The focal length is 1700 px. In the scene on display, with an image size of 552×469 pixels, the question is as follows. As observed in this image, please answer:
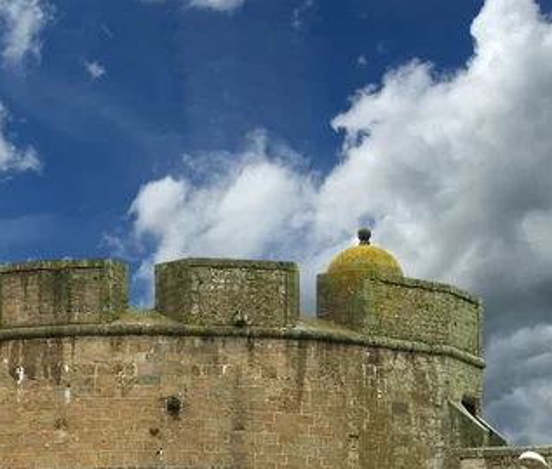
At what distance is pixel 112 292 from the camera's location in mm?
28613

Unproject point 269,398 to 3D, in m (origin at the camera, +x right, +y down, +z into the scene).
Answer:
(-0.11, 2.71, 28.13)

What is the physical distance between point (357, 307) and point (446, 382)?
211cm

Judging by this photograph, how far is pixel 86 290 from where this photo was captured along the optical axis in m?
28.5

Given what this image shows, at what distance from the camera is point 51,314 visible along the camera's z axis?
28.4 metres

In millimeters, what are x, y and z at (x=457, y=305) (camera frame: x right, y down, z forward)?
(3252, 1287, 30796)

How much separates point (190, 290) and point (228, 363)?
141 centimetres

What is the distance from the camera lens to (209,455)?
2756cm

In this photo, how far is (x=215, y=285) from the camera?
94.2ft

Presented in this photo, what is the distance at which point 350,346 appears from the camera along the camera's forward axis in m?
29.1

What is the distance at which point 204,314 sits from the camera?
93.3 ft

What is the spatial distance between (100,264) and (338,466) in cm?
524

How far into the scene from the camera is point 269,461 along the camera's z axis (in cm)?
2778

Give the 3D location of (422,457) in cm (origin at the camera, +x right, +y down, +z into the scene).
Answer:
(250, 382, 2918)

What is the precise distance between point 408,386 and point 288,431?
8.60ft

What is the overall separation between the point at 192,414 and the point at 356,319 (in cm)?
358

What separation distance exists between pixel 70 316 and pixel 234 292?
9.15ft

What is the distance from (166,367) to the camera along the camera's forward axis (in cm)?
2800
